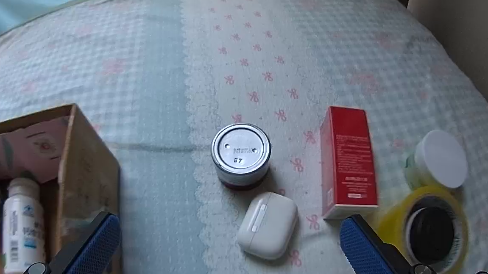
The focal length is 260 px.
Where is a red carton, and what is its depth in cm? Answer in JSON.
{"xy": [348, 161], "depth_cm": 22.8}
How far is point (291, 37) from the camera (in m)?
0.394
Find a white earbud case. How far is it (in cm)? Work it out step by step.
Position in the image: (267, 231)
Edge pixels: (243, 217), (292, 234)
Size in pixels = √((292 - 243)² + (234 - 217)²) = 52 px
Real size ≈ 4.7 cm
Depth = focal length · real size / size in pixels = 260 · 4.7 / 52 = 23.5 cm
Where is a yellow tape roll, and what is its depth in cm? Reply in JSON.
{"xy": [424, 227], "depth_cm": 18.3}
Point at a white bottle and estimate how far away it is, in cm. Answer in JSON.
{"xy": [21, 225], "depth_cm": 19.4}
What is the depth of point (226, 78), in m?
0.345
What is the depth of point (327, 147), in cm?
25.4
